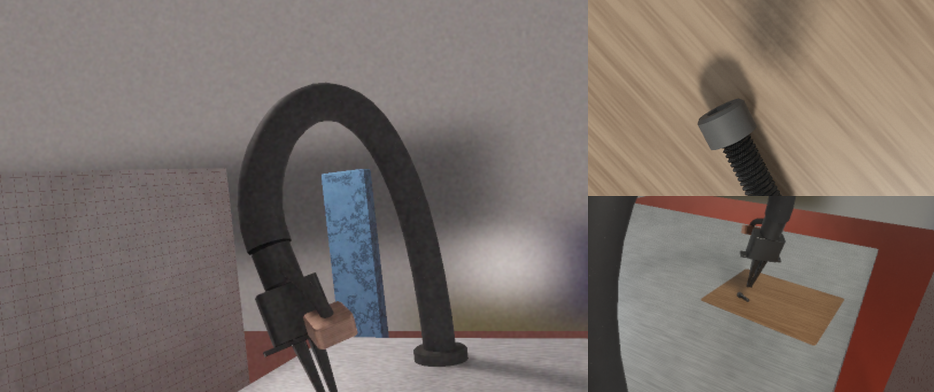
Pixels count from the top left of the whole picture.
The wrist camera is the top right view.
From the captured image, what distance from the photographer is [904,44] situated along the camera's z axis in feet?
0.506

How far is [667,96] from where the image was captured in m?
0.172

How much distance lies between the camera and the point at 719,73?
6.57 inches

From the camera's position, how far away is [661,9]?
0.542ft

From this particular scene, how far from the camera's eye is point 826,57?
15.9 centimetres

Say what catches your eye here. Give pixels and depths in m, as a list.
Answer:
- bolt (748, 165): 0.160 m

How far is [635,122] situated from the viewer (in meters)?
0.177

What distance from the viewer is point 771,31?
0.161 meters

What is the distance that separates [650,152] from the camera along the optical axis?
0.179 meters
